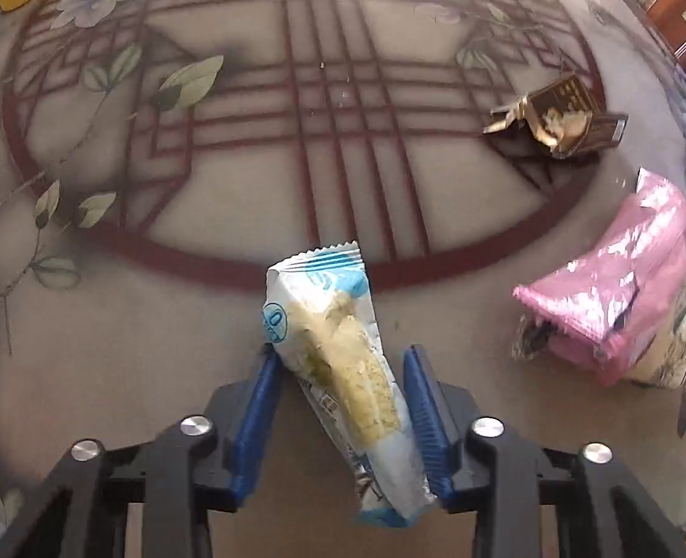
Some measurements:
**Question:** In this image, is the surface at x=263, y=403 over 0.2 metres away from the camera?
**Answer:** no

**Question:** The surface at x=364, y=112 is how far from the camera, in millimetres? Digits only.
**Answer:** 158

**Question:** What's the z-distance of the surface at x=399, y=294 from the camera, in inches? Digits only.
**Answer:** 6

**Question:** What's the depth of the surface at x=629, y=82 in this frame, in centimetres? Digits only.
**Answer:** 21

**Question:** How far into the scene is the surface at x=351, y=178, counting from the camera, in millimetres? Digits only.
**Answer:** 149

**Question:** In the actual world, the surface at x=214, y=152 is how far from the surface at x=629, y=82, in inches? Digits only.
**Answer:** 12

